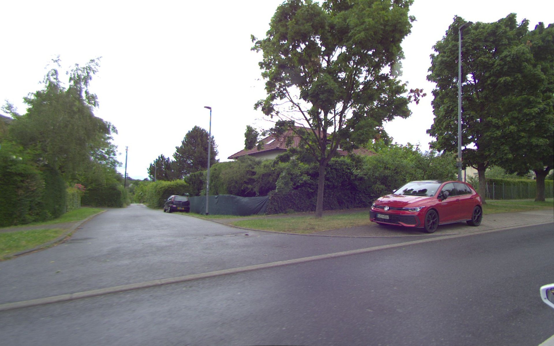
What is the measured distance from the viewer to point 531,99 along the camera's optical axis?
14.8 meters

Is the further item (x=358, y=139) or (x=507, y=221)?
(x=507, y=221)

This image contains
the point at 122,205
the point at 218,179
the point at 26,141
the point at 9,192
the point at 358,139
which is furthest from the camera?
the point at 122,205

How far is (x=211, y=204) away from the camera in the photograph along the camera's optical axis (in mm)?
19356

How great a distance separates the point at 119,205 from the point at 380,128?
36.1m

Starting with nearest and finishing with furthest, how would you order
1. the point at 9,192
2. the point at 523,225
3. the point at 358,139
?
the point at 358,139 → the point at 523,225 → the point at 9,192

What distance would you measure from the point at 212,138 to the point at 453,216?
47892 millimetres

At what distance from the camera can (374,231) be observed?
796 centimetres

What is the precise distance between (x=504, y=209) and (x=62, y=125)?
2154cm

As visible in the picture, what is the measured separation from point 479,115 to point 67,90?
861 inches

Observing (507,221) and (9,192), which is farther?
(9,192)

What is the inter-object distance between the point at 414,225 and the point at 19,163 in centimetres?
1512

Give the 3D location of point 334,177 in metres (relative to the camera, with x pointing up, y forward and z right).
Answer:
(-0.15, 16.40, 3.17)

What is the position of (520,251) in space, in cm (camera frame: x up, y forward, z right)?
(-153, 594, 505)

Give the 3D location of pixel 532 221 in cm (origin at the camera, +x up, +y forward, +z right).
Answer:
(-158, 1015, 905)

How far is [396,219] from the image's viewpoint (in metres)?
7.80

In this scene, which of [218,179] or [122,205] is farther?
[122,205]

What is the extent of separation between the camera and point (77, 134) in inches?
616

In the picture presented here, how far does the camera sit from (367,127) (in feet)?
27.9

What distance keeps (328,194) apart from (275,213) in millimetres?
3813

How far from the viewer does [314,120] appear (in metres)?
10.6

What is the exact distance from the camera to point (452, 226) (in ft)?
28.3

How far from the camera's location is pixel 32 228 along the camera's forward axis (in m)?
8.16
